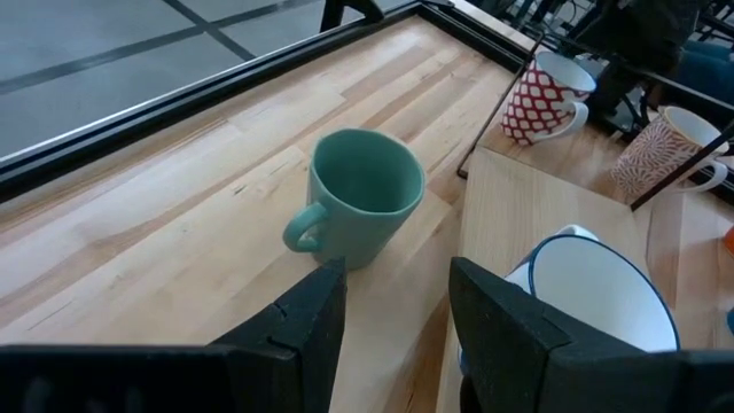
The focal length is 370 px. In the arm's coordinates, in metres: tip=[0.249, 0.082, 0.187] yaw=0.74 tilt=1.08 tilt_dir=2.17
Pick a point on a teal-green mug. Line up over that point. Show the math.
Teal-green mug: pixel (361, 195)
Going straight down, the gripper lands: below the picture
Offset right in the picture: about 0.024 m
Offset up in the picture: about 0.185 m
Picture right, in the arm's axes = (cos(yaw), sin(yaw)) = (cos(0.74), sin(0.74)) = (0.738, 0.674)
Picture up, in the arm's axes = (-sin(yaw), cos(yaw)) = (-0.674, 0.738)
Move = offset right * picture right + offset up * picture up = 0.024 * (0.738, 0.674) + 0.185 * (-0.674, 0.738) = (-0.107, 0.153) m
New position = tip + move = (0.249, 0.082) + (-0.107, 0.153) = (0.142, 0.235) m
Length of the move = sqrt((-0.107)^2 + 0.153^2) = 0.187 m
Already lined up (within 0.02 m)? 0.187 >= 0.02, so no
